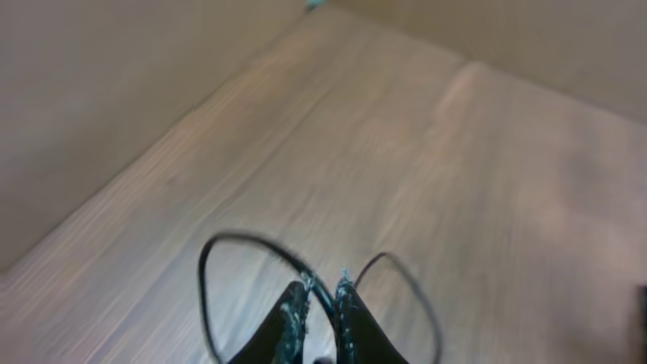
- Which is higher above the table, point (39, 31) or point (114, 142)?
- Point (39, 31)
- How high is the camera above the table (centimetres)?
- Roughly 42.5 cm
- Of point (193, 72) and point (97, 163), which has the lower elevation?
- Point (97, 163)
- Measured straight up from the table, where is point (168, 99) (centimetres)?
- Roughly 5.6 cm
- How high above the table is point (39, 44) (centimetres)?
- Roughly 21.0 cm
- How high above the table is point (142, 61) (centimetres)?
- Roughly 13.3 cm
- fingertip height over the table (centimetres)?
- Roughly 32.7 cm
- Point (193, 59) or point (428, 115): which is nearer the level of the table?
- Point (428, 115)
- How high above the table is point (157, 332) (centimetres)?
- Roughly 0.0 cm
